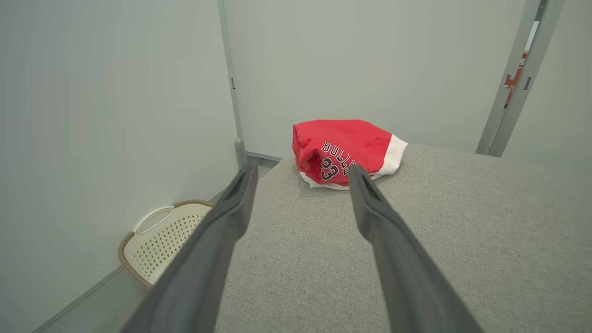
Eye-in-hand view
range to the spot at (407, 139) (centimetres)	80.3
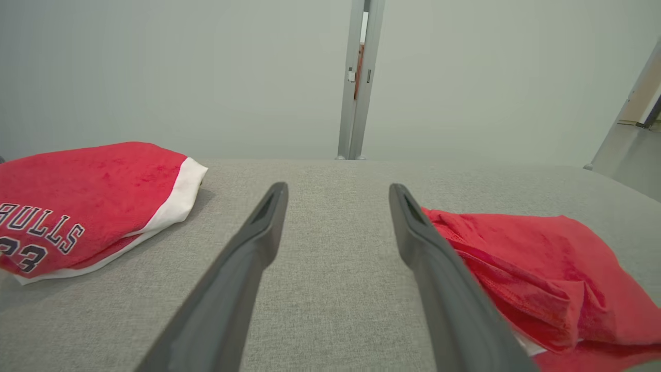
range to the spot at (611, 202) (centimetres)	41.6
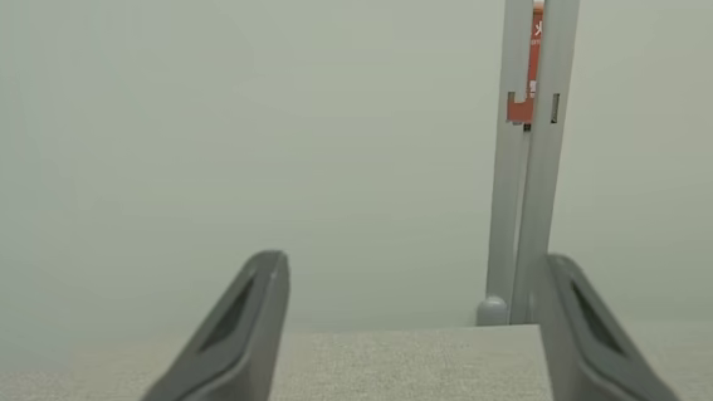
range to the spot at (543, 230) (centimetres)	74.9
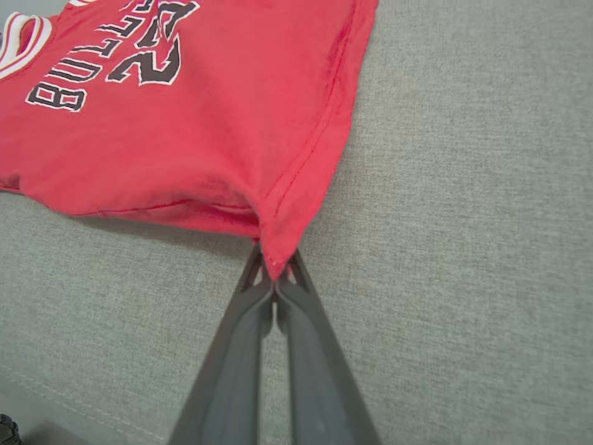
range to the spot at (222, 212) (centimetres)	14.7
